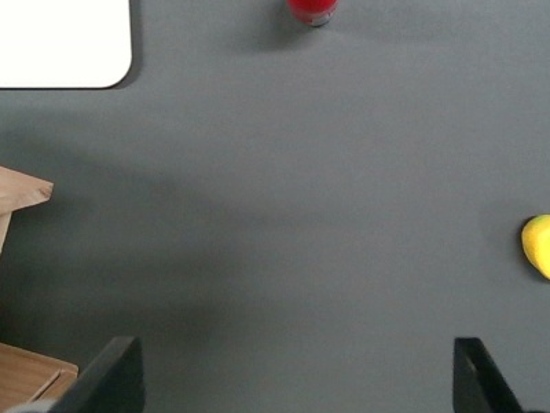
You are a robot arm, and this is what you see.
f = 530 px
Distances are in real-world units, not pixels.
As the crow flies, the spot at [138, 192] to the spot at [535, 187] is 45.5 centimeters.
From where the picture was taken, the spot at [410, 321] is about 62.6 centimeters away.
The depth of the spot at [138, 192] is 61.7 centimeters.
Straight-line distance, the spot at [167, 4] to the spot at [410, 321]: 45.4 centimeters.
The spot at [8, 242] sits 63.8 centimeters from the camera.
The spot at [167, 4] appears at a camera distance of 57.4 centimeters.
